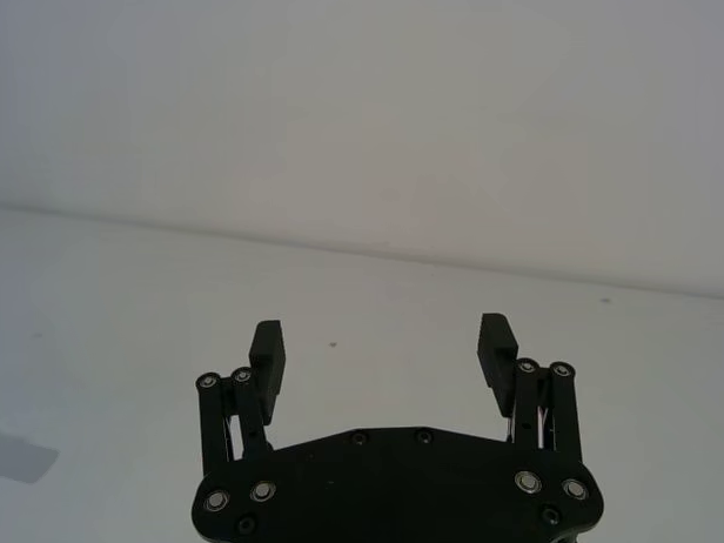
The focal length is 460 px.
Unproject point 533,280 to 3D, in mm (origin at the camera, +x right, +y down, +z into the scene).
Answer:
(162, 8, 435)

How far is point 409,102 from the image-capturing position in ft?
1.318

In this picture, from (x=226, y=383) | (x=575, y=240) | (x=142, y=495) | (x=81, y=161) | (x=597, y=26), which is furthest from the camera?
(x=81, y=161)

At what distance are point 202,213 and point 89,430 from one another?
305 mm

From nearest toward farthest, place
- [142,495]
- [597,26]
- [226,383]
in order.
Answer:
[226,383] → [142,495] → [597,26]

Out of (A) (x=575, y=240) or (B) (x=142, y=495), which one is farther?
(A) (x=575, y=240)

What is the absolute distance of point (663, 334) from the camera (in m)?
0.354

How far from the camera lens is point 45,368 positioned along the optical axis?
0.341 metres

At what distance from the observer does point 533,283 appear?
0.428 m

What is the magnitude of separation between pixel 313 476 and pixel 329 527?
1.3 centimetres

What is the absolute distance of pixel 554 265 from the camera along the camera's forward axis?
0.434m

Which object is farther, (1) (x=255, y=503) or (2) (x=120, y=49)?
(2) (x=120, y=49)

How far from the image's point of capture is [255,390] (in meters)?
0.145

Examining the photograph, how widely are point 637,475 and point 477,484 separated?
19.6 centimetres

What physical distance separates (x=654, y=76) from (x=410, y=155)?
0.196 meters

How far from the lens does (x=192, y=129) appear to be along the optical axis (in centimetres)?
49.0

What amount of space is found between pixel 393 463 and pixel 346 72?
1.227 ft

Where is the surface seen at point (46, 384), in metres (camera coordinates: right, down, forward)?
(-0.224, 0.081, 0.325)

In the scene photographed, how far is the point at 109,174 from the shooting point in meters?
0.559

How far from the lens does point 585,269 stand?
0.426 meters

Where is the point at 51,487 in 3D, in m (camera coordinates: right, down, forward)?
(-0.172, 0.120, 0.253)

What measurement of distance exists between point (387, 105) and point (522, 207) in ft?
0.499

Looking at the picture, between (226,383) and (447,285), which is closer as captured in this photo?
(226,383)
